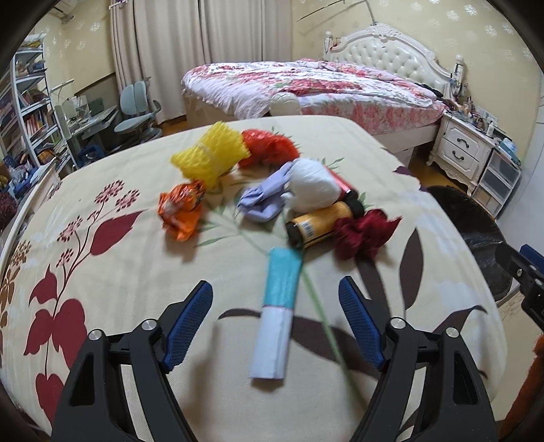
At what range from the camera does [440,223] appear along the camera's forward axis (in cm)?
19.0

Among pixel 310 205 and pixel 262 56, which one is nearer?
pixel 310 205

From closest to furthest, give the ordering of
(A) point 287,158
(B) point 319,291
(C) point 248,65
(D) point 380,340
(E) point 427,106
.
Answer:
(D) point 380,340, (B) point 319,291, (A) point 287,158, (E) point 427,106, (C) point 248,65

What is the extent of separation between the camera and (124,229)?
0.622 feet

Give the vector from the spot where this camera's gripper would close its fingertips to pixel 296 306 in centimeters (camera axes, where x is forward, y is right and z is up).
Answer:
(0.5, 1.6, -1.9)

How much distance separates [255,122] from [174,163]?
0.245 m

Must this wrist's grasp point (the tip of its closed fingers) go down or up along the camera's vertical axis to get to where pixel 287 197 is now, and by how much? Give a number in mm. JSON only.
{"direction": "up", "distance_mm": 60}

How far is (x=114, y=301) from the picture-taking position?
132 mm

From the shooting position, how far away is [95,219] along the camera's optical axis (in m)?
0.205

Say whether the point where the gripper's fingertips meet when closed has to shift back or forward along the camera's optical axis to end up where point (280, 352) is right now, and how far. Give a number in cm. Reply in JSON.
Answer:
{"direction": "back", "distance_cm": 2.5}

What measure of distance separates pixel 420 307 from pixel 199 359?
16.6 cm

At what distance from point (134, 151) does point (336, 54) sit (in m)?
3.026

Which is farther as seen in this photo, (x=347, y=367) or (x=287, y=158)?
(x=287, y=158)

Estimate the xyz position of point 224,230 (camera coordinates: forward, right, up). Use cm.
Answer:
(18.3, -4.3, -0.2)

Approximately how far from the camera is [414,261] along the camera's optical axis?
0.155m

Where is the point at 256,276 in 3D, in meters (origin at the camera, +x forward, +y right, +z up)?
(0.151, -0.012, -0.036)

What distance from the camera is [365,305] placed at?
3.35 inches

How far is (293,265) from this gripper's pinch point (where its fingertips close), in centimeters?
2.6

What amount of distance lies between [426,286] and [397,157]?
1434mm

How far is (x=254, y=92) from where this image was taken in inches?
24.00

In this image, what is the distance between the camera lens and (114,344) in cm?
5.9

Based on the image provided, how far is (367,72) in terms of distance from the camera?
4.330ft

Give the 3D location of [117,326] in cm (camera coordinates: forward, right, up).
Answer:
(11.8, -12.4, -7.8)

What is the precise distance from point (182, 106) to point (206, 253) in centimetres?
297.7

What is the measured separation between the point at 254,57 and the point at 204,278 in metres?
3.300

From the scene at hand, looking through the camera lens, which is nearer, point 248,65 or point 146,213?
point 146,213

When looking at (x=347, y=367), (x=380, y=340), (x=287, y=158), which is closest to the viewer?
(x=380, y=340)
